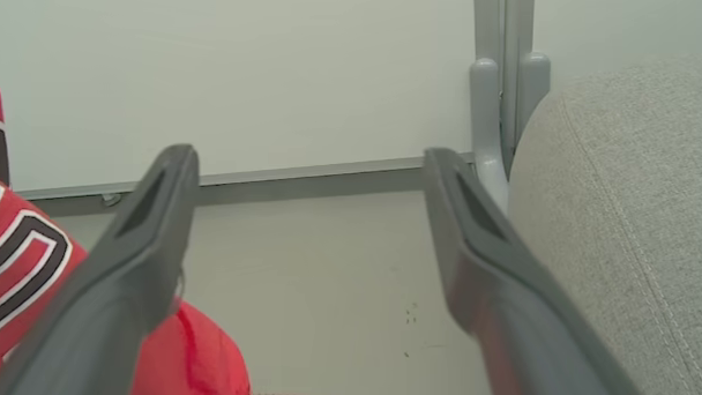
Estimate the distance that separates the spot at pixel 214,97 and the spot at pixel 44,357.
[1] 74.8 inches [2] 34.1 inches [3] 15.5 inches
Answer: 2
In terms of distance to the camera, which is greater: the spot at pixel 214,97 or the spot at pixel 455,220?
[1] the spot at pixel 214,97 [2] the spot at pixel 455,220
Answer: 1
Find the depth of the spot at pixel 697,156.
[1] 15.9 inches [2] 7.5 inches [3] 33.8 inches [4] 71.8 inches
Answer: 1
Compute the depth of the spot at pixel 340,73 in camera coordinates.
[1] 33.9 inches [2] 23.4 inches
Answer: 1
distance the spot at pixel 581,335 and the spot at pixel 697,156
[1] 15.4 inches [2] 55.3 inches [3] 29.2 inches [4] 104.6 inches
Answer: 1
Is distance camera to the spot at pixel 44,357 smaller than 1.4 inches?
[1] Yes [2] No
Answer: 2
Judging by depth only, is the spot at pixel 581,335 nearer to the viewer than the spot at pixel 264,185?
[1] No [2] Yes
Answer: 2
